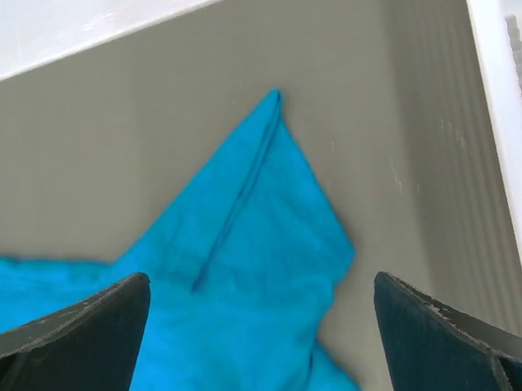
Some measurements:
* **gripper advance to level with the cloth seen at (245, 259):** 87 millimetres
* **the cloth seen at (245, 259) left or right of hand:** left
